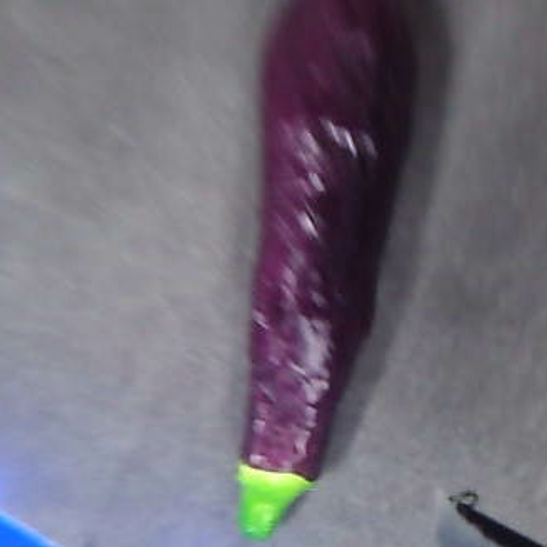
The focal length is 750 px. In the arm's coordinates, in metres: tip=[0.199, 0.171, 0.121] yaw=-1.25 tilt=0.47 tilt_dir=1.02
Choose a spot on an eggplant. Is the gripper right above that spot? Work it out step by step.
Eggplant: at (336, 80)
Spot straight below the gripper: (277, 456)
Error right in the picture ≈ 0.018 m
Error up in the picture ≈ 0.102 m
Picture right, in the arm's axes = (cos(yaw), sin(yaw)) = (cos(-1.25), sin(-1.25)) = (0.315, -0.949)
Picture up, in the arm's axes = (-sin(yaw), cos(yaw)) = (0.949, 0.315)
Move = error right × picture right + error up × picture up = 0.018 × (0.315, -0.949) + 0.102 × (0.949, 0.315) = (0.102, 0.015) m
Target = tip + move = (0.199, 0.171) + (0.102, 0.015) = (0.301, 0.186) m
Length of the move = √(0.102² + 0.015²) = 0.103 m
Lined up (within 0.02 m)? 0.103 ≥ 0.02, so no
